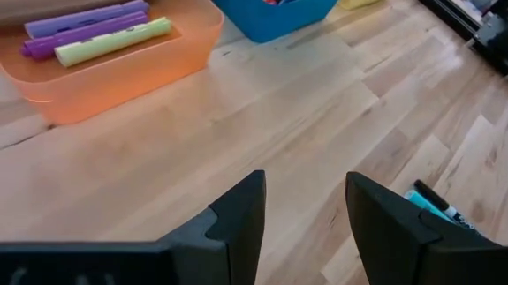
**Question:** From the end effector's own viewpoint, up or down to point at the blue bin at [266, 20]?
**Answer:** up

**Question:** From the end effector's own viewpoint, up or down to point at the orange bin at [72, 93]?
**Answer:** up

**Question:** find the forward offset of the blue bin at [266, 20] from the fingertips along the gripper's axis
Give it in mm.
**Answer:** 289

